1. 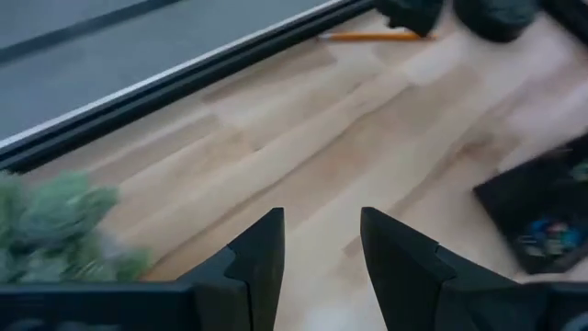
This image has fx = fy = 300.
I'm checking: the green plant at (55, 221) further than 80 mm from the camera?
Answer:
Yes.
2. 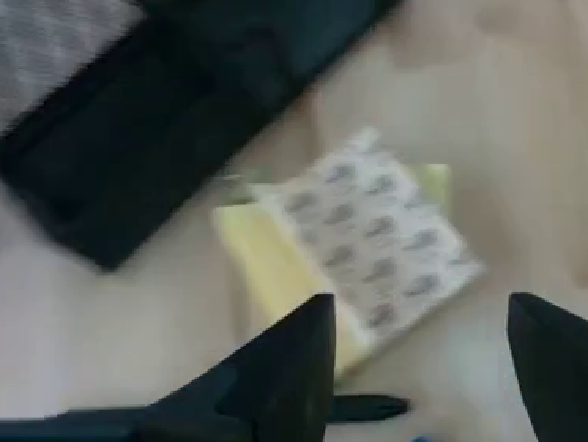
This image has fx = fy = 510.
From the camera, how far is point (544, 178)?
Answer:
203 mm.
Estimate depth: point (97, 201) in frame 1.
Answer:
187 mm.
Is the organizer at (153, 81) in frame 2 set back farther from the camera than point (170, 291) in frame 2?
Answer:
Yes.
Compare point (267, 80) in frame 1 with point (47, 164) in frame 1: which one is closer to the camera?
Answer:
Point (47, 164) in frame 1.
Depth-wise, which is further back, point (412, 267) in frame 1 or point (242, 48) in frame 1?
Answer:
Point (242, 48) in frame 1.
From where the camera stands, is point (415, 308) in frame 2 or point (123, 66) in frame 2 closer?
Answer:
Point (415, 308) in frame 2.
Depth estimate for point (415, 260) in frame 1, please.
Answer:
67 mm.
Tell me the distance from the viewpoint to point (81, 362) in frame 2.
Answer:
229 mm.
